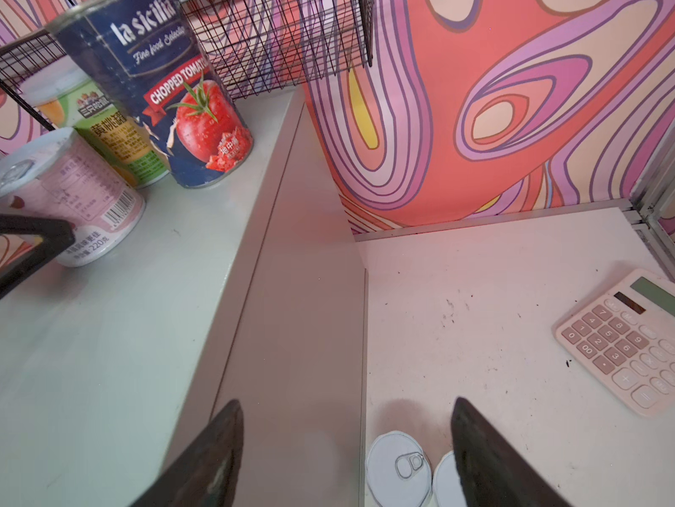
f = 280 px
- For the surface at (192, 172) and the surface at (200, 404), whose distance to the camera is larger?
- the surface at (192, 172)
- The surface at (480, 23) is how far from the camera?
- roughly 14.2 inches
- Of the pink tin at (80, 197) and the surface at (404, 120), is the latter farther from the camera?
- yes
